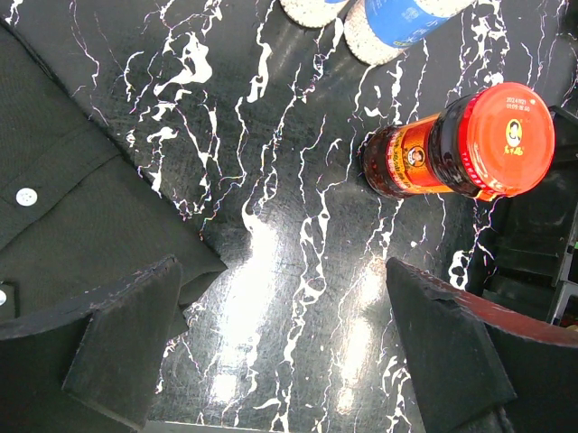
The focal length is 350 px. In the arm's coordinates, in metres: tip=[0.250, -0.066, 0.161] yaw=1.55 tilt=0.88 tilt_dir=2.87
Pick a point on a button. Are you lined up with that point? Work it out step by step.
Button: at (27, 196)
Spot straight below the gripper: (235, 239)
Gap right in the image ≈ -0.139 m
Gap up in the image ≈ 0.032 m
Image right, in the arm's axes = (cos(yaw), sin(yaw)) = (cos(1.55), sin(1.55)) = (0.021, 1.000)
Image up, in the arm's axes = (-sin(yaw), cos(yaw)) = (-1.000, 0.021)
Move = gap right * image right + gap up * image up = -0.139 * (0.021, 1.000) + 0.032 * (-1.000, 0.021) = (-0.035, -0.138) m
Goal = tip + move = (0.250, -0.066) + (-0.035, -0.138) = (0.215, -0.204) m
Distance to move = sqrt((-0.035)^2 + (-0.138)^2) = 0.142 m
Lined up (within 0.02 m)? 0.142 >= 0.02, so no
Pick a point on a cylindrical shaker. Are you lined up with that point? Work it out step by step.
Cylindrical shaker: at (382, 27)
Spot straight below the gripper: (235, 239)
Gap right in the image ≈ 0.104 m
Gap up in the image ≈ 0.166 m
Image right, in the arm's axes = (cos(yaw), sin(yaw)) = (cos(1.55), sin(1.55)) = (0.021, 1.000)
Image up, in the arm's axes = (-sin(yaw), cos(yaw)) = (-1.000, 0.021)
Move = gap right * image right + gap up * image up = 0.104 * (0.021, 1.000) + 0.166 * (-1.000, 0.021) = (-0.164, 0.107) m
Goal = tip + move = (0.250, -0.066) + (-0.164, 0.107) = (0.086, 0.041) m
Distance to move = sqrt((-0.164)^2 + 0.107^2) = 0.196 m
Lined up (within 0.02 m)? 0.196 >= 0.02, so no
